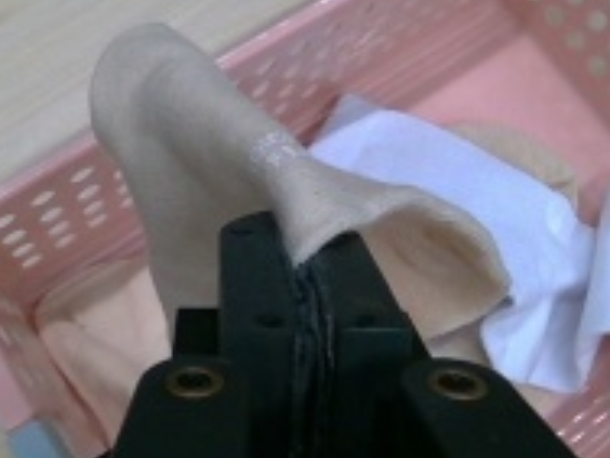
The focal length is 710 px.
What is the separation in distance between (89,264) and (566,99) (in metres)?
0.235

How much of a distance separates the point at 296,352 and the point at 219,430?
0.069 ft

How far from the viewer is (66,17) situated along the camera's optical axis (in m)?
0.319

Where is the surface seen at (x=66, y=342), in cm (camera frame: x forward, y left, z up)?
(26.5, 9.3, -4.4)

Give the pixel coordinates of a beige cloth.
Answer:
[186, 157]

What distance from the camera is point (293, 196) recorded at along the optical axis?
112mm

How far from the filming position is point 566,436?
306 millimetres

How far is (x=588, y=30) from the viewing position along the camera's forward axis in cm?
32.8

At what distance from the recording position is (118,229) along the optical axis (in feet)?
0.949

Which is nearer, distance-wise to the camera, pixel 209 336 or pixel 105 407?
pixel 209 336

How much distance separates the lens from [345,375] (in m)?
0.082

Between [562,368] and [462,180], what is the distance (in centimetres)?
8.6

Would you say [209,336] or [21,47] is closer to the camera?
[209,336]

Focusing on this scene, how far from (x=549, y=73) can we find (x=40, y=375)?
0.270m

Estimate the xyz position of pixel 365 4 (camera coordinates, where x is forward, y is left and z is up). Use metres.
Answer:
(0.267, -0.021, 0.083)

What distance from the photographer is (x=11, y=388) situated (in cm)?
19.4

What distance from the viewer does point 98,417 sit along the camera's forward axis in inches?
10.37

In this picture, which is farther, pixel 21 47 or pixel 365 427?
pixel 21 47
